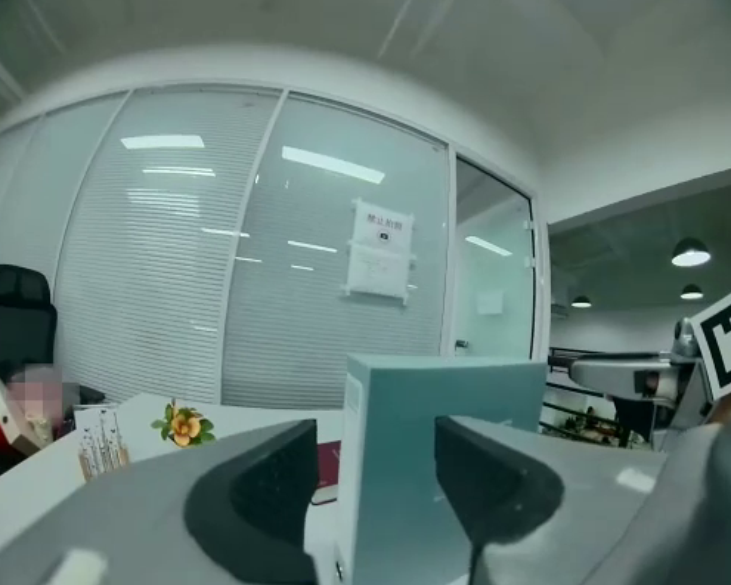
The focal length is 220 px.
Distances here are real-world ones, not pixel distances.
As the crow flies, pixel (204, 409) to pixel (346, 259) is 0.84 m.
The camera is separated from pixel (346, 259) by 1.06 m.
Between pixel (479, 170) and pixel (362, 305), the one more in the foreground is pixel (362, 305).
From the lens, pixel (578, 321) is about 4.19 m away.
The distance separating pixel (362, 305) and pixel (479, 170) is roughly 1.39 m.
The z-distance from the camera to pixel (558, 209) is 1.53 m.
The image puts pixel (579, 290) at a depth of 3.98 m.
